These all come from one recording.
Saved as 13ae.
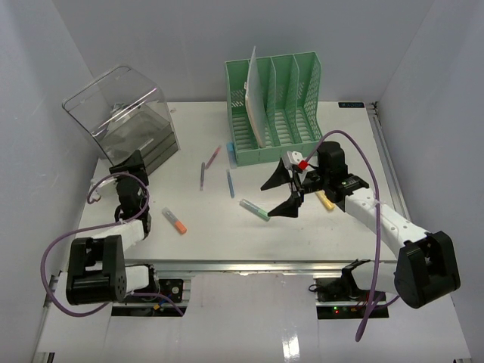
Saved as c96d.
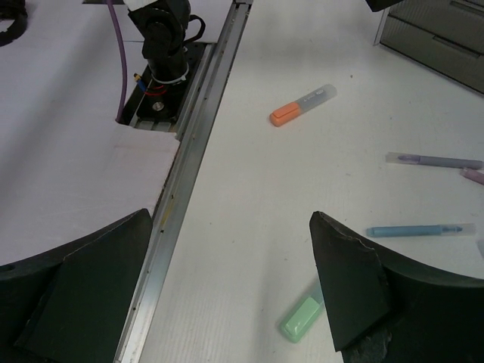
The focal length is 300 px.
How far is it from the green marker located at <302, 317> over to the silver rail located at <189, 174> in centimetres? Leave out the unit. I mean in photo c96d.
24.2
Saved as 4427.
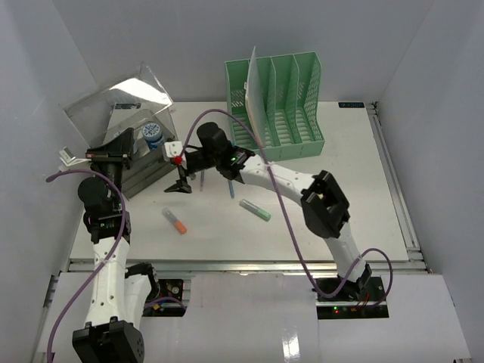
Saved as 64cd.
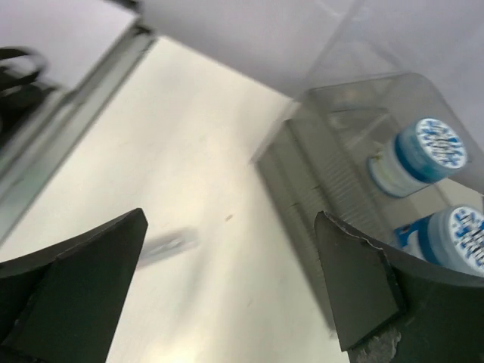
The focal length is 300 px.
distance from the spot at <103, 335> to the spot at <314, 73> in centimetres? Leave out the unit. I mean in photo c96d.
50.1
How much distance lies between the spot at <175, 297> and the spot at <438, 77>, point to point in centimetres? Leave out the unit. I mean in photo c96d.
51.3
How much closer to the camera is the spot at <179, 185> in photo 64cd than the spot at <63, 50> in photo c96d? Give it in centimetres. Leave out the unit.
23.8
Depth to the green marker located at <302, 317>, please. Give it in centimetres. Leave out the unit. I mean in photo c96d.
29.5
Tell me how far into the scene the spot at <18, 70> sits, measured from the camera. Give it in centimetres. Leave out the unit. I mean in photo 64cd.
37.3
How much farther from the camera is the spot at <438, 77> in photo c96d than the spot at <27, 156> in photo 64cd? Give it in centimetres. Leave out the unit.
12.8
